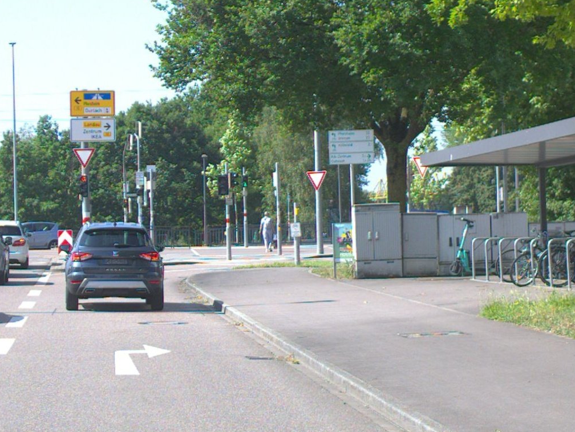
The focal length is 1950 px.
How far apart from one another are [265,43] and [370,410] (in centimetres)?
2879

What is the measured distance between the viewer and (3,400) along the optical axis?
16.9 meters

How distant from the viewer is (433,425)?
1415 centimetres

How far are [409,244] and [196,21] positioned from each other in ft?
30.1

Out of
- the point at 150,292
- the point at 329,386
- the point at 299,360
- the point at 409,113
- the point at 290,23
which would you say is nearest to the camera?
the point at 329,386

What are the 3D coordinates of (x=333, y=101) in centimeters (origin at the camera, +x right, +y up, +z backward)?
(112, 276, -4747)

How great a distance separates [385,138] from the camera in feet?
143

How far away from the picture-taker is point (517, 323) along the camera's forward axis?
25.3 meters

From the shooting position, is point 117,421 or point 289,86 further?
point 289,86

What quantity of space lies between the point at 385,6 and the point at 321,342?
22105 mm

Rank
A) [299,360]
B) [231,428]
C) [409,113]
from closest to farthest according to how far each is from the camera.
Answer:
[231,428]
[299,360]
[409,113]

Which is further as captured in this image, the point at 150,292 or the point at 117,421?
the point at 150,292

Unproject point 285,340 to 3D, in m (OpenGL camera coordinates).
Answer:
(-0.02, -1.60, -25.41)

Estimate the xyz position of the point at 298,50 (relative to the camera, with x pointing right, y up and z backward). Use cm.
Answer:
(23, 365, -4353)

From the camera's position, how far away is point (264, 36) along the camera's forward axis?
44.9 metres

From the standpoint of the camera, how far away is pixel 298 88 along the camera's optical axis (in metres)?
44.4

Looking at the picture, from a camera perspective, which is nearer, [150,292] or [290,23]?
[150,292]

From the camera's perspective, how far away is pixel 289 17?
42716 mm

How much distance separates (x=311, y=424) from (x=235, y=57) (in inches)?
1174

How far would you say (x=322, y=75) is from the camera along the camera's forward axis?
44.2 metres

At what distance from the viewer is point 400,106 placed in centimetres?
4505

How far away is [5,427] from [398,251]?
92.5 ft

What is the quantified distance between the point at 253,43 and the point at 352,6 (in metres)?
2.97
